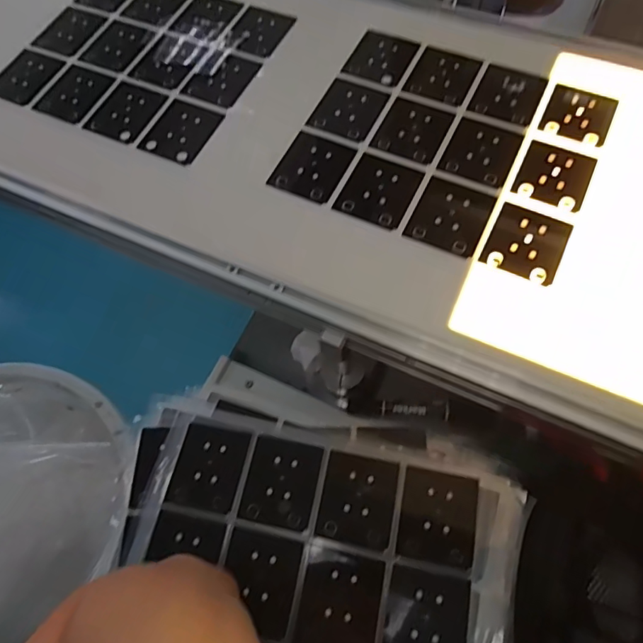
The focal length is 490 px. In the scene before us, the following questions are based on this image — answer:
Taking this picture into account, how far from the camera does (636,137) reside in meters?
0.400

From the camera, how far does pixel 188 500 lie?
38.7 cm

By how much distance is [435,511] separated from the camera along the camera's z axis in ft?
1.205

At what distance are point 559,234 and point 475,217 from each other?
6.2 cm

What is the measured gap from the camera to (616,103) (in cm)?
41.7

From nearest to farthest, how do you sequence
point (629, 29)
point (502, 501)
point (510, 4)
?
point (502, 501)
point (629, 29)
point (510, 4)

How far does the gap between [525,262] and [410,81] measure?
0.204m

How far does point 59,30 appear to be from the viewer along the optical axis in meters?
0.502

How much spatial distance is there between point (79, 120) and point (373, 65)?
27.3cm

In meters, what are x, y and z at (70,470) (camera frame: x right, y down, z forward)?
(-0.340, 0.202, 0.668)

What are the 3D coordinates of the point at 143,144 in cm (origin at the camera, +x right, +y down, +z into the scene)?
(-15.6, -15.5, 43.4)

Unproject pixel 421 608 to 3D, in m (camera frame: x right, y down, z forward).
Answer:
(0.070, 0.200, 0.341)

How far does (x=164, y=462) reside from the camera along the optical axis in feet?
1.322

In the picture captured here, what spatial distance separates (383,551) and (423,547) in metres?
0.029

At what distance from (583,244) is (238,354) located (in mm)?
423

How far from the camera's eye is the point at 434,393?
471 millimetres

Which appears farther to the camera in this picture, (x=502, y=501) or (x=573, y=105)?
(x=573, y=105)

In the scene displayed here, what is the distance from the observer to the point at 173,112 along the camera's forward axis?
1.462ft

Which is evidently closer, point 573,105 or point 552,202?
point 552,202

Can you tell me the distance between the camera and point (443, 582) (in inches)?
13.66

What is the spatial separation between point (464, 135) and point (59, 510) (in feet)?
2.202

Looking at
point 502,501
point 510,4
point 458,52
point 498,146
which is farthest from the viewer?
point 510,4
